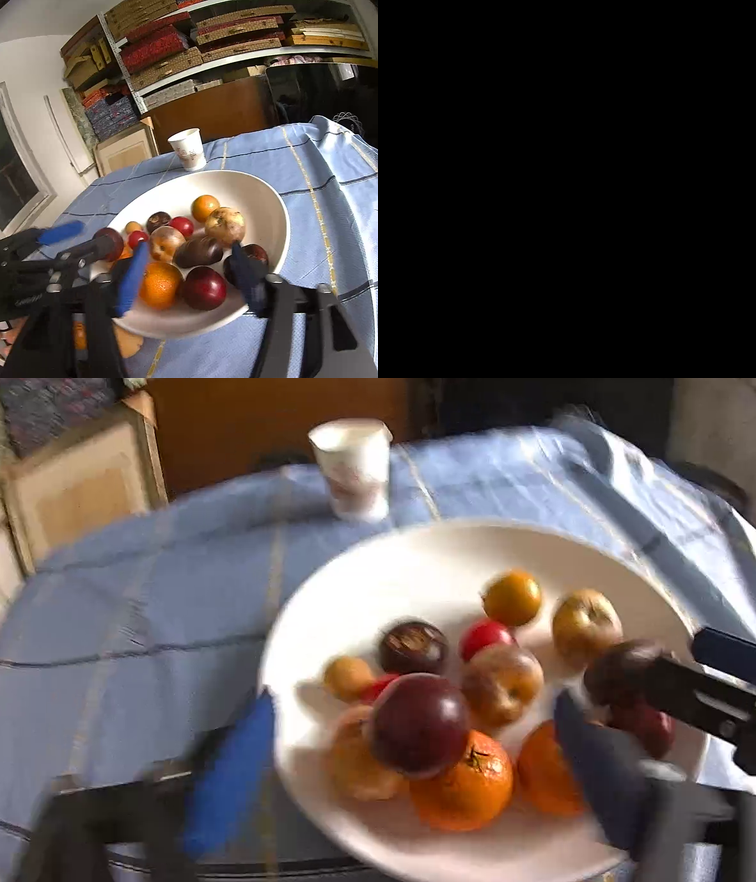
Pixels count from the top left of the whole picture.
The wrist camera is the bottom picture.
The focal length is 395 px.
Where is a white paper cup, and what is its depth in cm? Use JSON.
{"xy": [352, 466], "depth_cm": 34.3}
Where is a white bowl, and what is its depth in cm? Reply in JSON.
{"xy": [355, 576], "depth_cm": 26.8}
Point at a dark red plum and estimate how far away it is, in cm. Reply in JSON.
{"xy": [419, 723], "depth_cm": 13.6}
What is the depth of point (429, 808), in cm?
14.4
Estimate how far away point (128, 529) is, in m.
0.412
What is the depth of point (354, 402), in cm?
108.4
